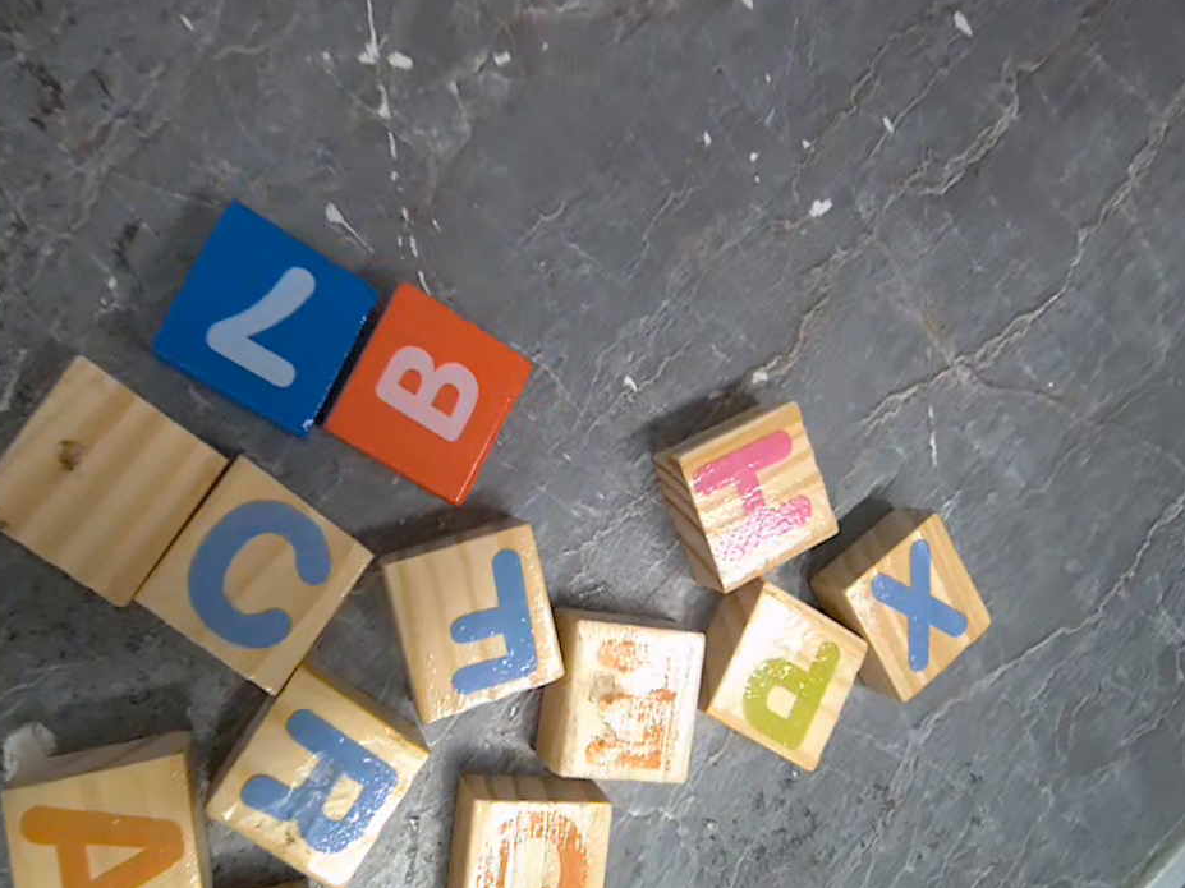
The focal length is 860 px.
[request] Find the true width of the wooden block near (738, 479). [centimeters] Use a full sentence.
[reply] The width across the wooden block near (738, 479) works out to 3.2 cm.
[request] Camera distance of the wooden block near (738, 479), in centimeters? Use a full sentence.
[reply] Looking through the camera, the wooden block near (738, 479) is about 17.9 cm away.
